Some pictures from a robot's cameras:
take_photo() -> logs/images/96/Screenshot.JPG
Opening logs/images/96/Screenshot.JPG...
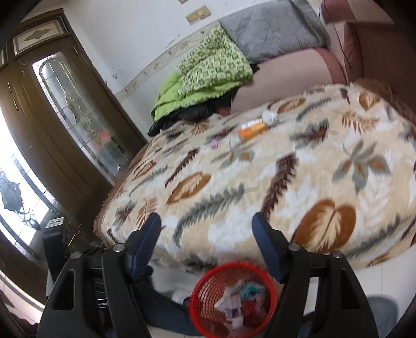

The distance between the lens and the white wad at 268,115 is 19.8 inches.
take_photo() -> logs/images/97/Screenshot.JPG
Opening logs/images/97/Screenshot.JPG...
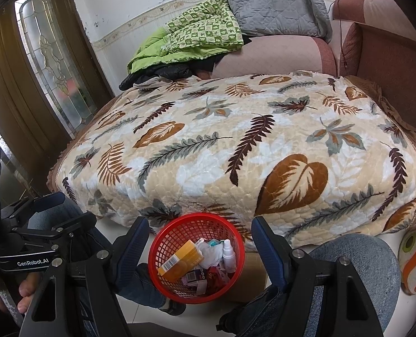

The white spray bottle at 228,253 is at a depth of 14.3 inches.
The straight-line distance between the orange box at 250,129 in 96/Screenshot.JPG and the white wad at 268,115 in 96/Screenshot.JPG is 3.3 inches.
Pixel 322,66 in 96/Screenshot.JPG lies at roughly 20.4 inches from the camera.
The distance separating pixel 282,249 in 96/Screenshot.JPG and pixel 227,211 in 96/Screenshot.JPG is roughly 10.7 inches.
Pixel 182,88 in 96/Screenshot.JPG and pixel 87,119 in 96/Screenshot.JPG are 33.6 inches apart.
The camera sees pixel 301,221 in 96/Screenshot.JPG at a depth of 9.6 inches.
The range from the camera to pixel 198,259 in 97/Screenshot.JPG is 13.8 inches.
